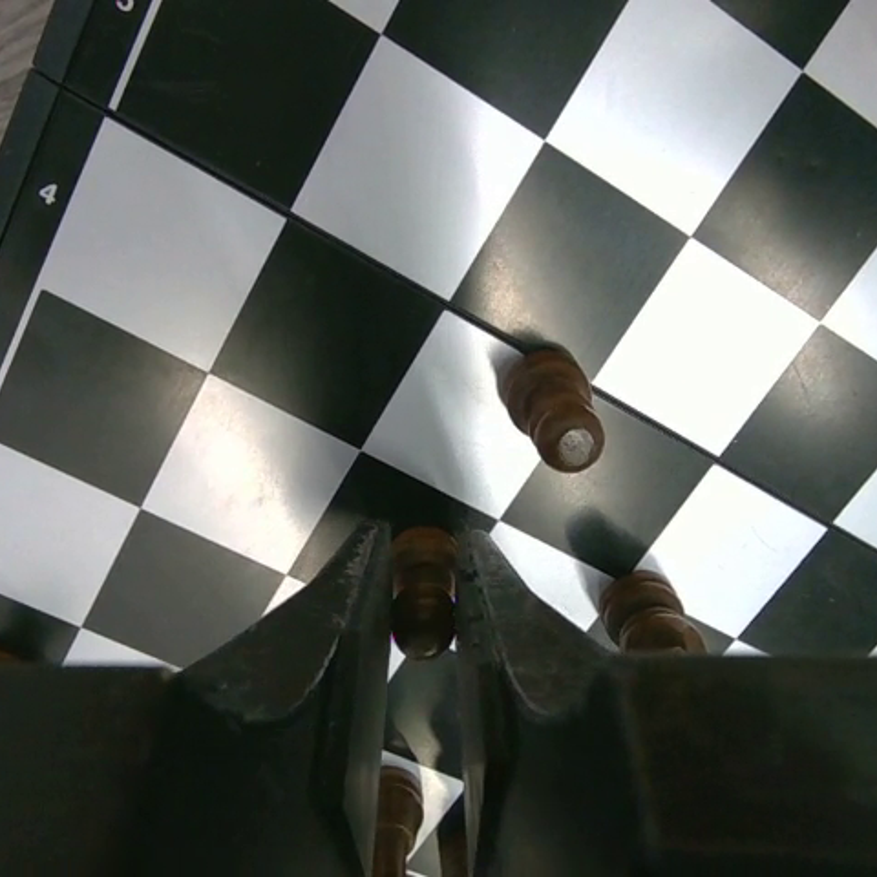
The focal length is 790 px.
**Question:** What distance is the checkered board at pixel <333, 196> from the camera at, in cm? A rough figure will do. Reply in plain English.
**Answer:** The z-distance from the camera to the checkered board at pixel <333, 196> is 13 centimetres.

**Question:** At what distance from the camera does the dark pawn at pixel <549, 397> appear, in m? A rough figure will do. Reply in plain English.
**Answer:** The distance from the camera to the dark pawn at pixel <549, 397> is 0.13 metres.

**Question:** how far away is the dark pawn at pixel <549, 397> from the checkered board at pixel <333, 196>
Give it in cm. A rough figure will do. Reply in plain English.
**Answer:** The vector from the checkered board at pixel <333, 196> to the dark pawn at pixel <549, 397> has a length of 5 centimetres.

